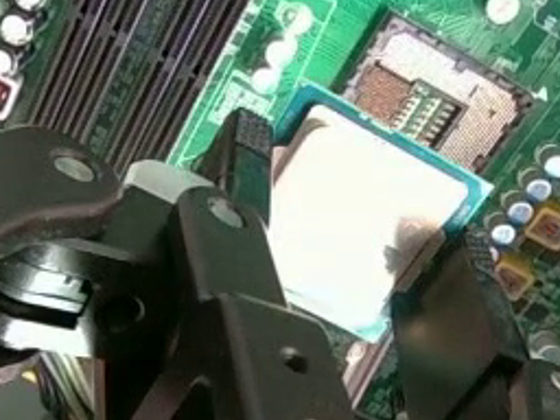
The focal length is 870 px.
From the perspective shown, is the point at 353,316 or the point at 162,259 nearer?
the point at 162,259

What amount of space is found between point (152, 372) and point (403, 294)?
0.060 metres

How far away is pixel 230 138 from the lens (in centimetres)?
14.0

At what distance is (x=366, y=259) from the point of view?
15.3 cm

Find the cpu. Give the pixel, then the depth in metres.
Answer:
[346,211], 0.149 metres

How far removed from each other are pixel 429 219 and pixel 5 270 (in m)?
0.075

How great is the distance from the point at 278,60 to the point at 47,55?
2.17 inches

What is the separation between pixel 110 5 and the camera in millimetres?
202

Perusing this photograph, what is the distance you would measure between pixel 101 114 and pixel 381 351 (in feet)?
0.311

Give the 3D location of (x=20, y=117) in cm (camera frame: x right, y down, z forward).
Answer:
(-6.4, -2.3, 21.9)

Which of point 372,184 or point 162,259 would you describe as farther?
point 372,184

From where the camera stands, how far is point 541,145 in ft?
0.715

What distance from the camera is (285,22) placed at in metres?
0.208

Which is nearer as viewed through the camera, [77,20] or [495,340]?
[495,340]

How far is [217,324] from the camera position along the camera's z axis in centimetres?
8.9

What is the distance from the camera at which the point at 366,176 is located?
0.479 feet

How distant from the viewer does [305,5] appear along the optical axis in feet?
0.674

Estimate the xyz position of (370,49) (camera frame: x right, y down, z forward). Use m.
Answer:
(0.021, -0.038, 0.207)
